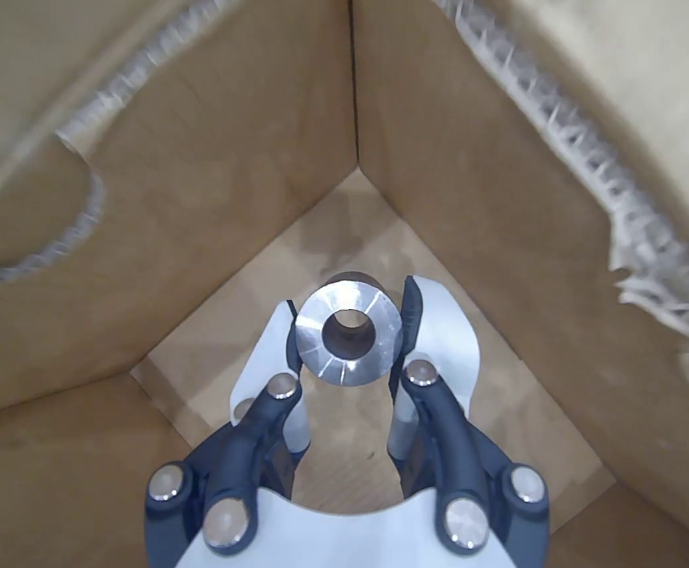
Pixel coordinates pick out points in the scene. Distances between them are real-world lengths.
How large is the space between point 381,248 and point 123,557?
213mm

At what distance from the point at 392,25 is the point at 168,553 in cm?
13.7

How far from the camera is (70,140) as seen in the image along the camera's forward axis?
0.078m

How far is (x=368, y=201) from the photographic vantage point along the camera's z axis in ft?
0.733

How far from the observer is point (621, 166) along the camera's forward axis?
63mm

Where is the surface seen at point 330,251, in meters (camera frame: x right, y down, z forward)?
(-0.011, -0.020, 0.225)

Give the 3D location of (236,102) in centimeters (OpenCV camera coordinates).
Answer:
(-3.5, -5.7, 10.4)

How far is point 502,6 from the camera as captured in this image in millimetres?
64

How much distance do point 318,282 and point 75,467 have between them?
16.2 cm

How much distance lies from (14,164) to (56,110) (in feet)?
0.054

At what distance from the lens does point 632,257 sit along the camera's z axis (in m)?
0.069

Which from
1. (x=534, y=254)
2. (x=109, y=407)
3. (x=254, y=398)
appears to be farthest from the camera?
(x=109, y=407)

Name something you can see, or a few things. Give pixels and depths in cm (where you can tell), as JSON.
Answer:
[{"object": "box", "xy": [245, 137], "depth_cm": 12.0}, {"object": "shiny metal ring", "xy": [372, 345]}]

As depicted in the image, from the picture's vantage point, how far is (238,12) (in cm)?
8.0

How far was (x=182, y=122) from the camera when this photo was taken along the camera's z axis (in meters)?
0.096

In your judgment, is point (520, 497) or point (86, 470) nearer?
point (520, 497)

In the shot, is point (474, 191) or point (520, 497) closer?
point (520, 497)

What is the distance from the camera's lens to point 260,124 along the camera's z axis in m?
0.120
